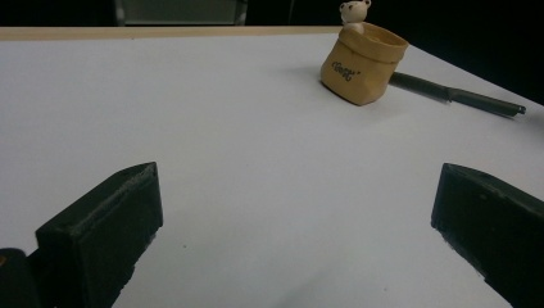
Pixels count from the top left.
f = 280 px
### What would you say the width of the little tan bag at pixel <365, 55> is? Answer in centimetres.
7.2 centimetres

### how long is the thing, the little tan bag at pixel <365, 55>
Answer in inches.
4.0 inches

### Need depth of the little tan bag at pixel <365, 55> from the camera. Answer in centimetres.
30.8 centimetres

